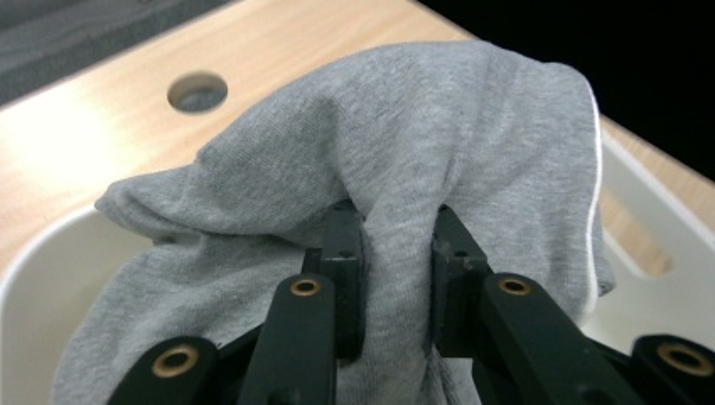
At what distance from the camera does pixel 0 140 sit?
27.4cm

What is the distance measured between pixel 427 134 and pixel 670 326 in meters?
0.20

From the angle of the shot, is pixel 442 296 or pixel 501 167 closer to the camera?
pixel 442 296

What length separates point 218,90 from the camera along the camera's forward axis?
32.4cm

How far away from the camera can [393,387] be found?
0.08 m

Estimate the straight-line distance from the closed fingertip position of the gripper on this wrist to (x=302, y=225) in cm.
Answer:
2.7

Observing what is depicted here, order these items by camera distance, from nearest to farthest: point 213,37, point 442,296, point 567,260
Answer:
point 442,296 < point 567,260 < point 213,37

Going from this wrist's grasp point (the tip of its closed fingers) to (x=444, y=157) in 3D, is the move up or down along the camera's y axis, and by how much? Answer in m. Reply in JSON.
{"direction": "up", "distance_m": 0.019}

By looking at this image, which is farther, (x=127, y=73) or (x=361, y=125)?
(x=127, y=73)

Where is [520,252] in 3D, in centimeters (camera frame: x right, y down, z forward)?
(4.7, 1.4, 10.6)

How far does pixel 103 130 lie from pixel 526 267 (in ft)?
1.04

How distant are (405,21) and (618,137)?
9.45 inches

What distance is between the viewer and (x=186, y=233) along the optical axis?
11.4 cm

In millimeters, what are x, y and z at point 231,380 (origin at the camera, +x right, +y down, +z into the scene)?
(-22, 31, 64)

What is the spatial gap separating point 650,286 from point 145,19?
165.9cm

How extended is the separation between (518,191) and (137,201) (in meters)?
0.12

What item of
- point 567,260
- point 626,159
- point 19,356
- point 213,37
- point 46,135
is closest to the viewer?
point 567,260

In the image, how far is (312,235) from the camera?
0.388 ft

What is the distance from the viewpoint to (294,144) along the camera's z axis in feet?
0.32

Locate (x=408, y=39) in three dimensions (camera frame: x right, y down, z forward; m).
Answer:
(0.053, -0.169, 0.378)

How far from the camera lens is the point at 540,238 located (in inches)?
4.33

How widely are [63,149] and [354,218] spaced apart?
291mm

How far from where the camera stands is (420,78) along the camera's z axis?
9.5cm

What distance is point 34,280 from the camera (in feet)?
0.46

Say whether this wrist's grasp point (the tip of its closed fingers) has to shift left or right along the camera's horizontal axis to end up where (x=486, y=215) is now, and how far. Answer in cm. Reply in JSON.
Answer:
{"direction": "right", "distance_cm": 2.9}

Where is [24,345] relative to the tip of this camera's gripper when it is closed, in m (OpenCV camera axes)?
(-0.138, 0.047, 0.027)
